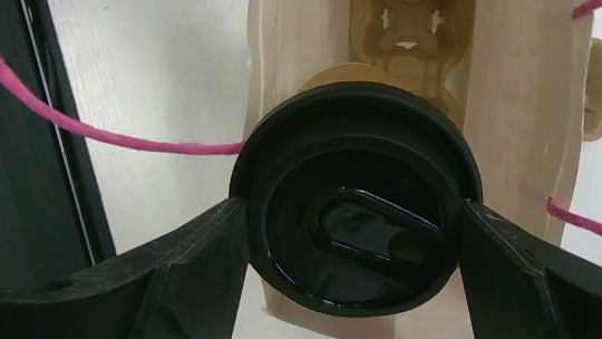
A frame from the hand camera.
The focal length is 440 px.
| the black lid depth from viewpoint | 0.13 meters |
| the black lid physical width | 0.07 meters |
